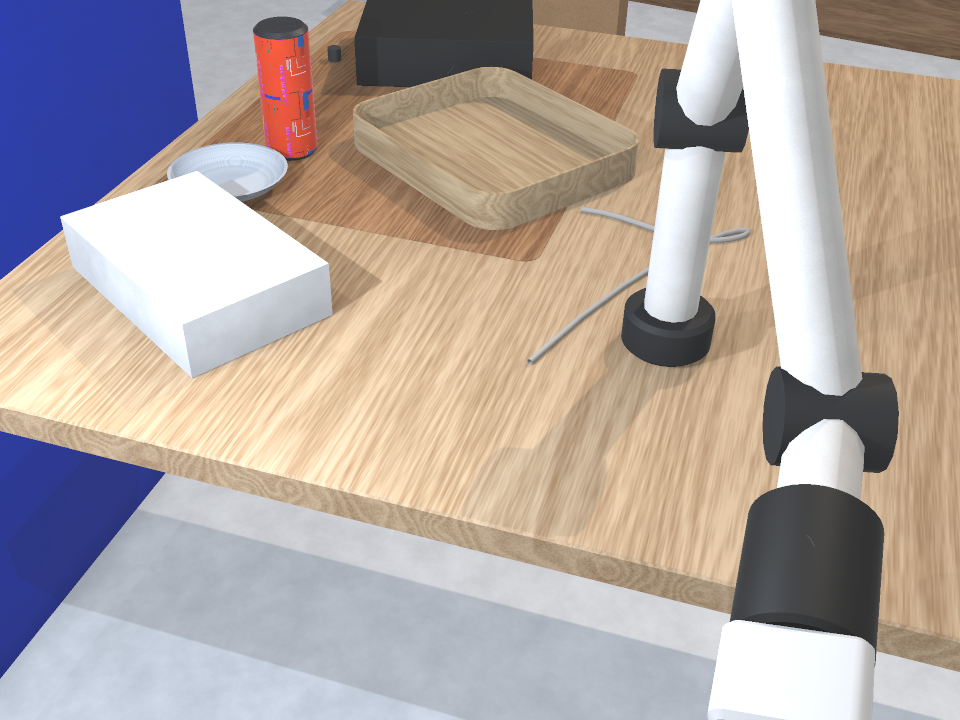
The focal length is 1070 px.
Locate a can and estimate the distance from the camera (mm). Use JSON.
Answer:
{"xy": [286, 86], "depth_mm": 1047}

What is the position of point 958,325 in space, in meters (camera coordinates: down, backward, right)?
(-0.029, -0.890, 0.399)

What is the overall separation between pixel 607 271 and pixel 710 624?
0.84 meters

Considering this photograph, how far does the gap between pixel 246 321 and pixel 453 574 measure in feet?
3.04

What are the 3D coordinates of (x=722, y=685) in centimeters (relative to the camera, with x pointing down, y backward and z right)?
(14.1, -46.2, 10.5)

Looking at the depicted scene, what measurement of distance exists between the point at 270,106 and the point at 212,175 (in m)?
0.09

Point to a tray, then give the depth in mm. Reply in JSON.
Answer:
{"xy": [495, 146], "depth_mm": 1129}

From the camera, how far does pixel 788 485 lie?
0.53 m

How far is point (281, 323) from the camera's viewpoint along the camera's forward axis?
0.85m

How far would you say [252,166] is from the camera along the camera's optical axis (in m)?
1.07

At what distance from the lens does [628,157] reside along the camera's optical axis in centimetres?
105.8

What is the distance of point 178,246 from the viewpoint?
86.7cm

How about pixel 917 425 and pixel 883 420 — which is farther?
pixel 917 425

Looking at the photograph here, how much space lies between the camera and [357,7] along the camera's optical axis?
4.812ft

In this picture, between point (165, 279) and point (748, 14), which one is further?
point (165, 279)

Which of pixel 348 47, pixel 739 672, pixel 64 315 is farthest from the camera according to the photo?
pixel 348 47

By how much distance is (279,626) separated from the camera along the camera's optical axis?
1577 mm

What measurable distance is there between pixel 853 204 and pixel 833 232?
0.54 meters

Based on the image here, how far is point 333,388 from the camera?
2.649ft
